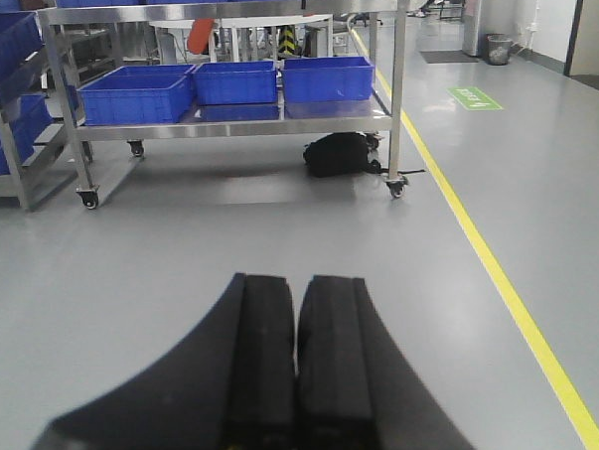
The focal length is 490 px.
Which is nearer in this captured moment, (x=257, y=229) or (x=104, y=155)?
(x=257, y=229)

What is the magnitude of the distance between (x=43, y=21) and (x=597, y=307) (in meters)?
2.221

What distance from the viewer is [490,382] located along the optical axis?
132.2 cm

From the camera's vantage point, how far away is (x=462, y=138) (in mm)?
2983

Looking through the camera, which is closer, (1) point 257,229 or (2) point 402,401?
(2) point 402,401

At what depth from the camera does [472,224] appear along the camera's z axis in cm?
205.4

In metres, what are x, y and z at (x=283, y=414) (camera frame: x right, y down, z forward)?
(-0.003, 0.030, 0.080)

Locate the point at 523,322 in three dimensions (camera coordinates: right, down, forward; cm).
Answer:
(66.8, 29.0, 152.2)

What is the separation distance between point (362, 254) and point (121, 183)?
134.2 cm

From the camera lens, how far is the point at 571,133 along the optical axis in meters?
3.033

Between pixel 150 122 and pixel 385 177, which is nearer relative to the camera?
pixel 150 122

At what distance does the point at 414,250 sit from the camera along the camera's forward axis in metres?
1.879

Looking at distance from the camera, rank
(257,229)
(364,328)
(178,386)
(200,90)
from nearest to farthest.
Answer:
(178,386), (364,328), (257,229), (200,90)

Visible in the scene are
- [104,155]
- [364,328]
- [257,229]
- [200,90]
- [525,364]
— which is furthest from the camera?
[104,155]

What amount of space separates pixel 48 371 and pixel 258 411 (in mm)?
1525

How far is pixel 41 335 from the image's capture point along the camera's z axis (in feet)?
4.960

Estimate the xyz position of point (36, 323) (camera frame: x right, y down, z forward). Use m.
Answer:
(-0.832, 0.311, 1.560)

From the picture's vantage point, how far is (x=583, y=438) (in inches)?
46.05

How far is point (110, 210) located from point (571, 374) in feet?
6.107

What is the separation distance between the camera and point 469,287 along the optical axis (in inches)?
65.97

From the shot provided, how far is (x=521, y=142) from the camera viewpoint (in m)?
2.914

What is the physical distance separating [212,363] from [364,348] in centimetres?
2.9

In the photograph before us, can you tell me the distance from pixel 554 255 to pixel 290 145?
1.582 m
